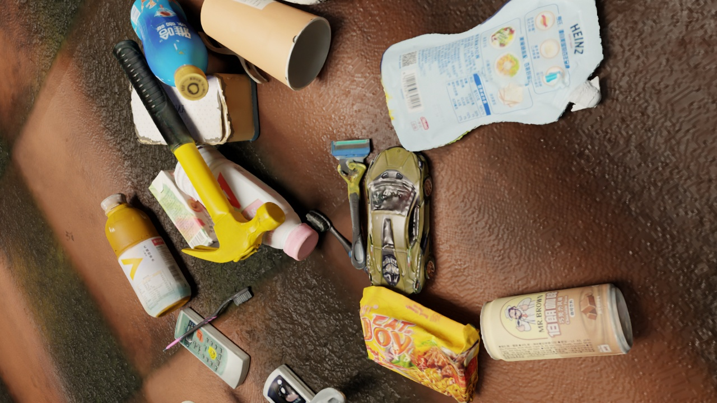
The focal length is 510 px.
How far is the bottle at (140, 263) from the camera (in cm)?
74.9
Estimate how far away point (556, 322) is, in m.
0.427
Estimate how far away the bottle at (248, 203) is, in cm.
62.0
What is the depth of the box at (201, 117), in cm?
64.2
